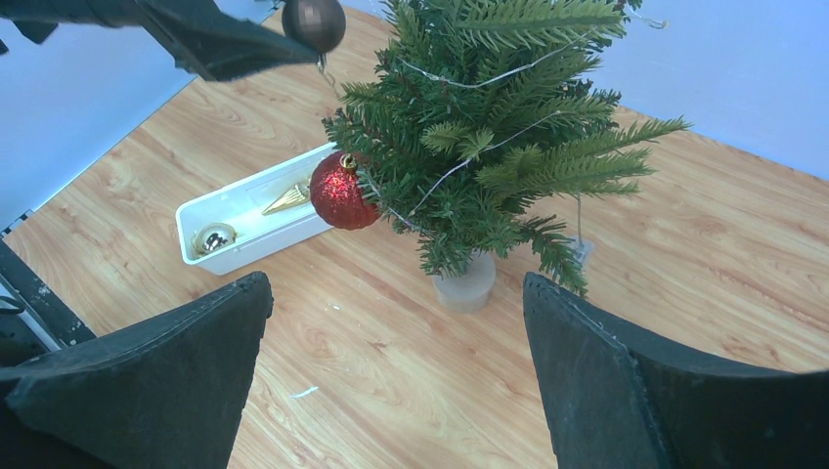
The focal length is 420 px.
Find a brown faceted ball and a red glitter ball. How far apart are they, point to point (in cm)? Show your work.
Brown faceted ball: at (312, 19), depth ≈ 30.3 cm
Red glitter ball: at (337, 202), depth ≈ 28.6 cm
Gap in the image plane ≈ 13.7 cm
Depth gap = 30.3 - 28.6 = 1.7 cm
Straight-line distance = √(gap in the image plane² + depth gap²) = √(13.7² + 1.7²) = 13.8 cm
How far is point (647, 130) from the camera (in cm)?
20.2
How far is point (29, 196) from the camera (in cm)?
72.0
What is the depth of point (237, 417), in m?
0.121
